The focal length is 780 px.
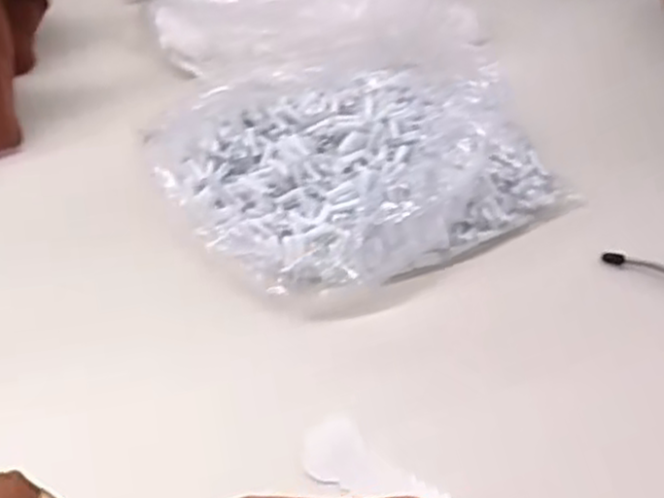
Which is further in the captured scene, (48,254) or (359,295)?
(48,254)

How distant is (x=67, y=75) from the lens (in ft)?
2.939

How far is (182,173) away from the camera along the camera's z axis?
26.91 inches

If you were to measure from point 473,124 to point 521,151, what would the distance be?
63mm

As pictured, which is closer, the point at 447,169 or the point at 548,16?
the point at 447,169

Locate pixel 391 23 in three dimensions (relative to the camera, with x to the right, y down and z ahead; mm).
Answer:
(62, -235, 811)

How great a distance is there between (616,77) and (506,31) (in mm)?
162

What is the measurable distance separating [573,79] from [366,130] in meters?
0.317

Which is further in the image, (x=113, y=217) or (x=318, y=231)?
(x=113, y=217)

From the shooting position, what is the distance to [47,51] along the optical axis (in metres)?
0.899

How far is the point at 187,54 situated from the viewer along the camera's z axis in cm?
82.8

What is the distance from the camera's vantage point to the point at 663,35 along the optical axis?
83.1 cm

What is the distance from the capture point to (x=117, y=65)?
92.4cm

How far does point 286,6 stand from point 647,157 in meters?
0.397

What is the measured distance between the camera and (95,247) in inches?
33.91

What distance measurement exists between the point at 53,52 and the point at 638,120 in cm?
65.7

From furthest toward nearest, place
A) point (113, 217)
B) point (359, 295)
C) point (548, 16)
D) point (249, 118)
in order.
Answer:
1. point (548, 16)
2. point (113, 217)
3. point (249, 118)
4. point (359, 295)

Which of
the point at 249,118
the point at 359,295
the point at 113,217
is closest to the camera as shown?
the point at 359,295

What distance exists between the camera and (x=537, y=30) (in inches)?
36.58

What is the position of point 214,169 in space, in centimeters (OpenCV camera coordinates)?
(-10.6, -7.1, 69.6)

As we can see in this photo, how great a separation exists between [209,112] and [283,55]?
0.097 m

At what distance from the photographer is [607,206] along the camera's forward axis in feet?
2.674

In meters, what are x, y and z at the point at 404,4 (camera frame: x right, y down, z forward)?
(0.076, -0.253, 0.803)
